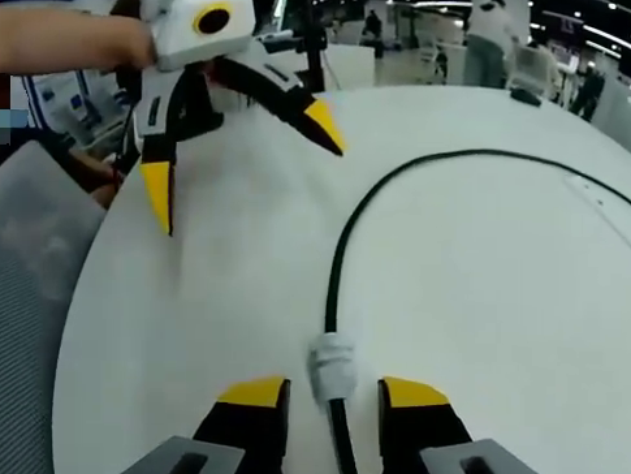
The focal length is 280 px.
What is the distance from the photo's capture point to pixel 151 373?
134 millimetres

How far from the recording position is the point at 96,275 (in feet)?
0.671

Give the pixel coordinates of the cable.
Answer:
(344, 236)

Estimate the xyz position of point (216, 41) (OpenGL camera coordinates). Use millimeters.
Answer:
(-73, 145, -156)

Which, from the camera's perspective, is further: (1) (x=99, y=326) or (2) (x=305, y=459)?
(1) (x=99, y=326)

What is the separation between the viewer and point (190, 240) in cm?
22.5

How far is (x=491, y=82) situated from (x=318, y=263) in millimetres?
3612

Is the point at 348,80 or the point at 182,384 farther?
the point at 348,80

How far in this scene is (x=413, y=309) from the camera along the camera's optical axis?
154 mm

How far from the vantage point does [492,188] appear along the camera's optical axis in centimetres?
23.8

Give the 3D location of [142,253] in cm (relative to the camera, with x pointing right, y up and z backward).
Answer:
(-16.1, -1.4, -22.0)

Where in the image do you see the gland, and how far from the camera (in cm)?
(328, 367), 12.2 cm

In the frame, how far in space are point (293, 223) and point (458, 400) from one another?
175 mm

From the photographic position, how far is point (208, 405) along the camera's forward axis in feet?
0.394

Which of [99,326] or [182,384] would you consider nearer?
[182,384]

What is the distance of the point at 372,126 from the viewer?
0.373m

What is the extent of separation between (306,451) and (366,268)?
120mm

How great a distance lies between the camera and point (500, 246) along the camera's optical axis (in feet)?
0.591

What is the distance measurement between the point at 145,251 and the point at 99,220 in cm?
14.9
